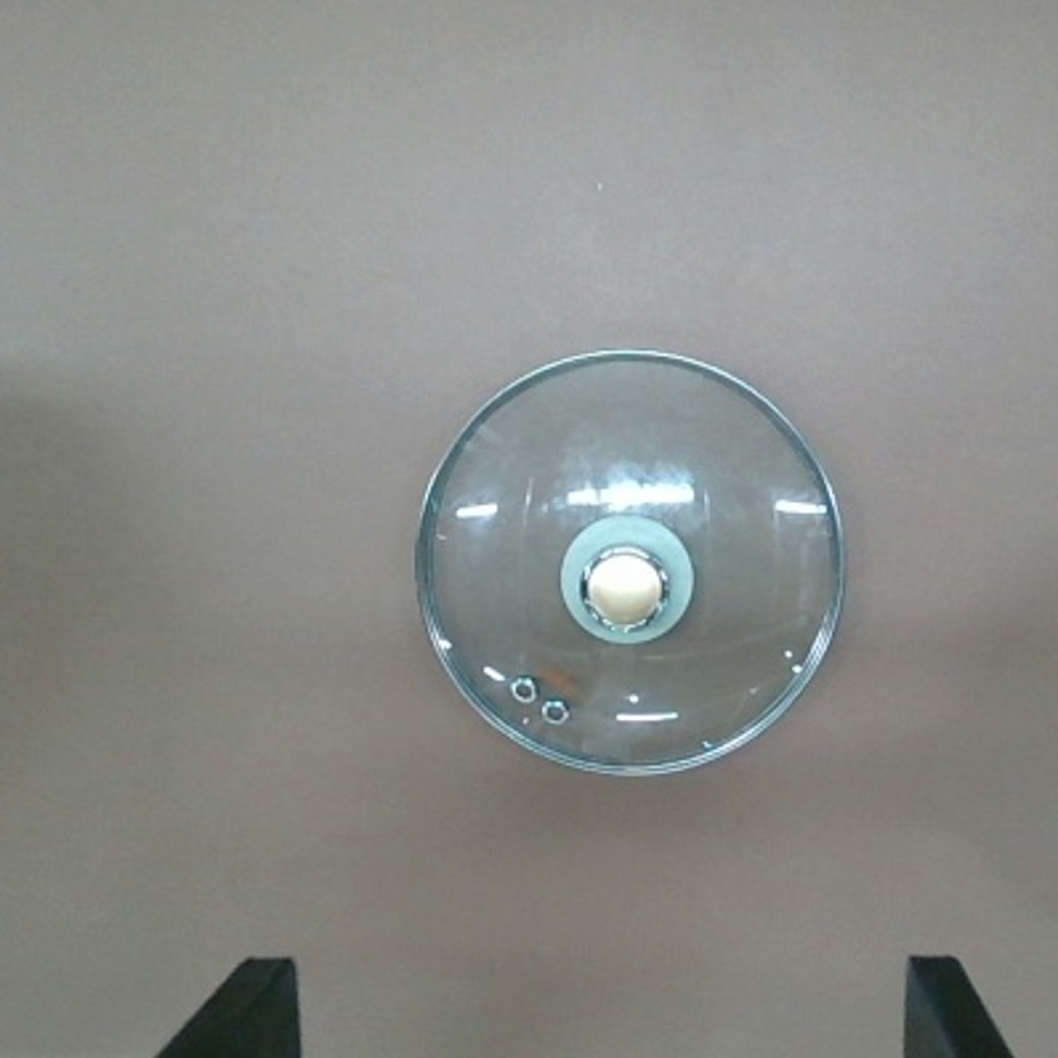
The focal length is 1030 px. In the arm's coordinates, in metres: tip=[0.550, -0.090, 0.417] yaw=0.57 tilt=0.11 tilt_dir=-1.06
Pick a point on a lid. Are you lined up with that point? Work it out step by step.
Lid: pixel (628, 564)
Where the gripper would land: (654, 568)
Offset right in the picture ≈ -0.014 m
Offset up in the picture ≈ 0.003 m
Picture right, in the arm's axes = (cos(yaw), sin(yaw)) = (cos(0.57), sin(0.57)) = (0.842, 0.540)
Picture up, in the arm's axes = (-sin(yaw), cos(yaw)) = (-0.540, 0.842)
Move = offset right × picture right + offset up × picture up = -0.014 × (0.842, 0.540) + 0.003 × (-0.540, 0.842) = (-0.013, -0.005) m
Goal = tip + move = (0.550, -0.090) + (-0.013, -0.005) = (0.537, -0.095) m
Distance to move = √((-0.013)² + (-0.005)²) = 0.014 m
Lined up (within 0.02 m)? 0.014 < 0.02, so yes
